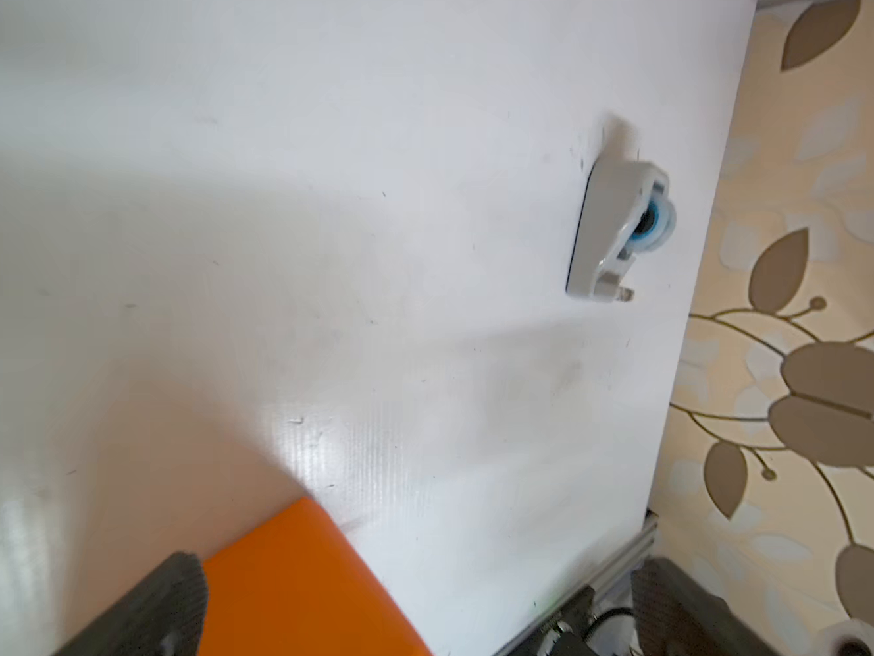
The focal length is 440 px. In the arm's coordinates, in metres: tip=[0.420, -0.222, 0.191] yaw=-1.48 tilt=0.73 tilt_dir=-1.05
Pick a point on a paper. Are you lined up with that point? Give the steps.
Paper: at (312, 621)
Spot straight below the gripper: (204, 387)
Error right in the image ≈ 0.018 m
Error up in the image ≈ -0.087 m
Image right, in the arm's axes = (cos(yaw), sin(yaw)) = (cos(-1.48), sin(-1.48)) = (0.091, -0.996)
Image up, in the arm's axes = (-sin(yaw), cos(yaw)) = (0.996, 0.091)
Move = error right · image right + error up · image up = 0.018 · (0.091, -0.996) + (-0.087) · (0.996, 0.091) = (-0.085, -0.026) m
Goal = tip + move = (0.420, -0.222) + (-0.085, -0.026) = (0.335, -0.248) m
Distance to move = √((-0.085)² + (-0.026)²) = 0.089 m
Lined up (within 0.02 m)? 0.089 ≥ 0.02, so no
